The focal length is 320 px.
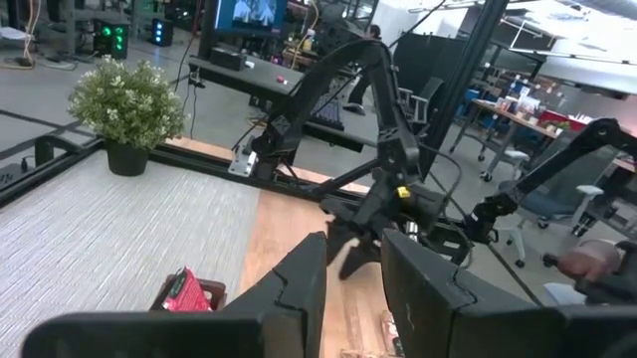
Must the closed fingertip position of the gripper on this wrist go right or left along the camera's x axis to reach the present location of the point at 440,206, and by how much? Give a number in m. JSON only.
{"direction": "right", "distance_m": 0.189}

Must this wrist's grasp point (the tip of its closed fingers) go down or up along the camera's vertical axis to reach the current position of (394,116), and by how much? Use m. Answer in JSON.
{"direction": "up", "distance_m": 0.131}

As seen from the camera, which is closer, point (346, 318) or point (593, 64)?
point (346, 318)

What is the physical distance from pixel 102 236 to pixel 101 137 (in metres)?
0.327

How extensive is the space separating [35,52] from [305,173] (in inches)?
164.22

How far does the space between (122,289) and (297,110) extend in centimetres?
45.6

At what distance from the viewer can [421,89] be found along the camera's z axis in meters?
4.654

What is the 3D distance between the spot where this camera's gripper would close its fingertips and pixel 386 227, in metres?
0.454

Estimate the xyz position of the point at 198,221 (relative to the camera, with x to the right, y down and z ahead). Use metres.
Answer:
(-0.222, 0.071, 0.583)

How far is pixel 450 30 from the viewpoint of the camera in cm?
471.8

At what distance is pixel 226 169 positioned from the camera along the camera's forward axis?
2.475ft

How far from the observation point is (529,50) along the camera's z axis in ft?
15.370

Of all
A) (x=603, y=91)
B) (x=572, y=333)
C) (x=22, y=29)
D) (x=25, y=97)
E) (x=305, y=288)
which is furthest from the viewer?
(x=603, y=91)

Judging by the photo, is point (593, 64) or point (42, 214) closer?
point (42, 214)

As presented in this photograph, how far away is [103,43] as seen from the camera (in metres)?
4.162

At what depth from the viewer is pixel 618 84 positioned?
4.121 meters

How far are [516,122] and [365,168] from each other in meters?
4.033

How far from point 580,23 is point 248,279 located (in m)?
5.736

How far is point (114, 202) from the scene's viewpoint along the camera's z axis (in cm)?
55.6

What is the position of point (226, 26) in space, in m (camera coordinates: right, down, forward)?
(-0.340, -0.560, 1.150)

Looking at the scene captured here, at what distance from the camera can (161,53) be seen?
4.756 meters

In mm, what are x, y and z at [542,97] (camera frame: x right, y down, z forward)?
(3174, -1206, 4565)

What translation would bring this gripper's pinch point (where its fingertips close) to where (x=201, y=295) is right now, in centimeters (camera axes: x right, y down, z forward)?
(-14.4, 10.9, 25.1)

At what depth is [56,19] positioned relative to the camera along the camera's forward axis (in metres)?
3.615

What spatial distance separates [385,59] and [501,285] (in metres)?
2.205

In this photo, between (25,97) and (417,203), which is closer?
(417,203)

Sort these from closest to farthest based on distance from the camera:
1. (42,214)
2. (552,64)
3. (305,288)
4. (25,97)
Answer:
(305,288)
(42,214)
(25,97)
(552,64)
